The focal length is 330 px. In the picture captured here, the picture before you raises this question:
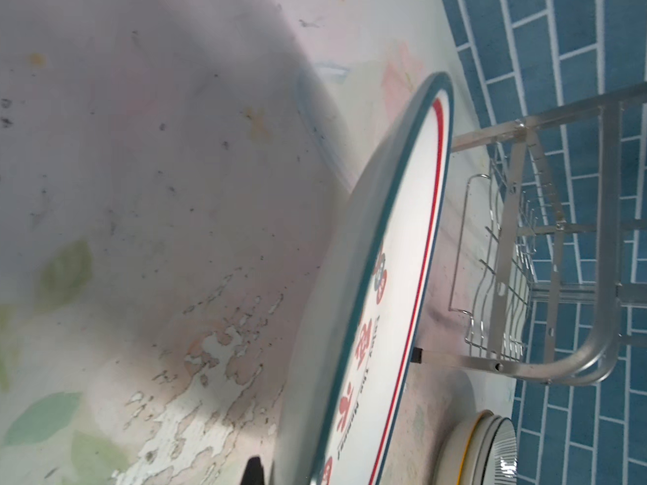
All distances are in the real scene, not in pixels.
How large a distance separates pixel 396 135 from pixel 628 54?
540 mm

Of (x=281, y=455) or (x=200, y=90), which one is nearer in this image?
(x=281, y=455)

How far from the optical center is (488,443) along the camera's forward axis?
1.277ft

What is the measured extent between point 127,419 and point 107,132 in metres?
0.121

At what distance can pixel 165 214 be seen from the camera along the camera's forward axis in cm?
15.3

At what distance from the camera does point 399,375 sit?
0.198 m

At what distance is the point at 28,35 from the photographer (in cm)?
11.5

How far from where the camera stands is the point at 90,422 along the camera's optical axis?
0.122 meters

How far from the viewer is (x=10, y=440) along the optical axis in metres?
0.101

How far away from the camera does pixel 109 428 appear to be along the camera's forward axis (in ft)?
0.421

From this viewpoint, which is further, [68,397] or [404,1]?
[404,1]

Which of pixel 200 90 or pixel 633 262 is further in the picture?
pixel 633 262

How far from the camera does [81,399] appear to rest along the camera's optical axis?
120 millimetres

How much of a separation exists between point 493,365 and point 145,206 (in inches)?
12.26

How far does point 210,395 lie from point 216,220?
0.091 meters

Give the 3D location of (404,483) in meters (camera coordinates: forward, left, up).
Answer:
(0.353, -0.085, -0.244)

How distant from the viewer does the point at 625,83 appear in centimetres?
50.0

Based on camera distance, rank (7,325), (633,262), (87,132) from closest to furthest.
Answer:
(7,325) → (87,132) → (633,262)

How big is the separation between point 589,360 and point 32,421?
0.357m

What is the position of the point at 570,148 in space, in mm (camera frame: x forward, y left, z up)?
(591, -372, 131)

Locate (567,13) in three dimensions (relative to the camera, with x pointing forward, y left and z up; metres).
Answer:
(0.452, -0.271, 0.242)

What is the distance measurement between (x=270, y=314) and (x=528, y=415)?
81.5cm

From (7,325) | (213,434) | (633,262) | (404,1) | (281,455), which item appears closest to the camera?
(281,455)
